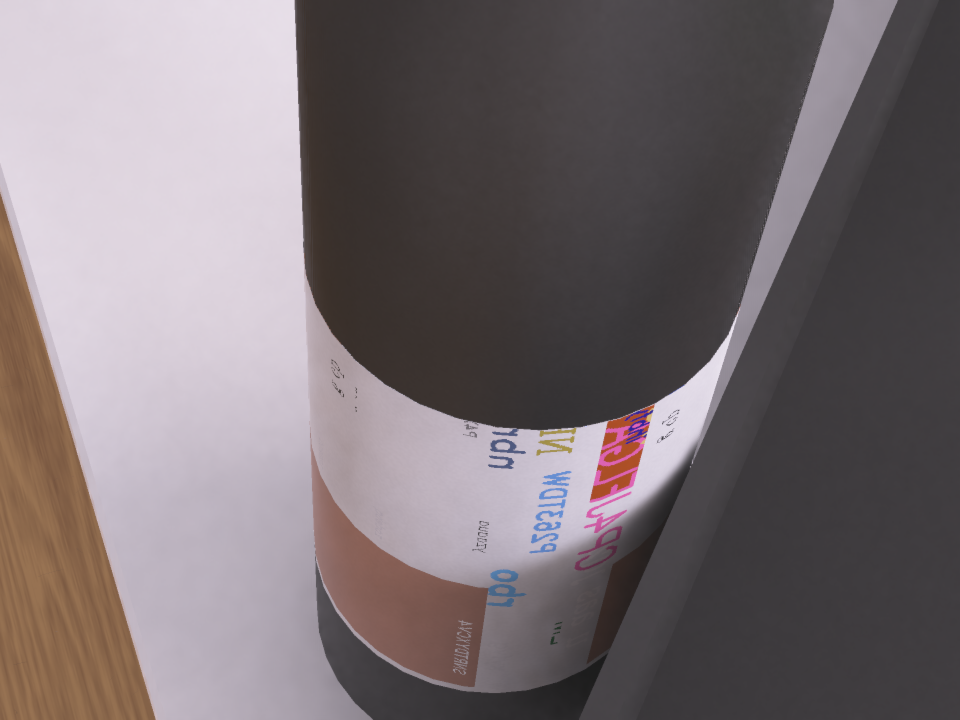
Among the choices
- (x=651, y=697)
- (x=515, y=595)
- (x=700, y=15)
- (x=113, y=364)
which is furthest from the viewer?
(x=113, y=364)

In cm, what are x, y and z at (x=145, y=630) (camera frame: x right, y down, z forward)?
(-9.0, 7.3, 44.5)

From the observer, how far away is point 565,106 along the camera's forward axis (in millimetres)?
240

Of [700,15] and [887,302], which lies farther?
[887,302]

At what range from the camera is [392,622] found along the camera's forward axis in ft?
1.256

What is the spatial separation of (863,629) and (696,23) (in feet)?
0.854

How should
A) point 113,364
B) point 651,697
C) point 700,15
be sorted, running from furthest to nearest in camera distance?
point 113,364, point 651,697, point 700,15

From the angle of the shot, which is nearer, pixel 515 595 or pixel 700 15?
pixel 700 15

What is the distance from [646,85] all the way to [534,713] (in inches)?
8.48

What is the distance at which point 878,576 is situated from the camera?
46.6 centimetres

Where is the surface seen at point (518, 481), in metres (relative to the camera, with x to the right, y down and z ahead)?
(0.007, 0.023, 0.319)

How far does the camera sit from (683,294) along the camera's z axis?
11.14 inches

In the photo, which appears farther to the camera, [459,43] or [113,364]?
[113,364]

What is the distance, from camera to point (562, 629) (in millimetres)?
377

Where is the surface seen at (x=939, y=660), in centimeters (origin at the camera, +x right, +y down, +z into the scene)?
(12.5, 8.2, 45.2)

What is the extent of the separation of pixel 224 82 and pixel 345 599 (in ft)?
0.769

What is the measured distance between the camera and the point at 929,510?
480 mm

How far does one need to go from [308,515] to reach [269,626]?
0.118ft

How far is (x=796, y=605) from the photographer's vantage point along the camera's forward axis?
45.9 cm

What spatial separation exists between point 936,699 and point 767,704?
0.152 feet

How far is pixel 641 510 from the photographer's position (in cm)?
34.7

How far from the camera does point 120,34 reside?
0.576m

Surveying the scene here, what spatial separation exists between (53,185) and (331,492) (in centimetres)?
21.7
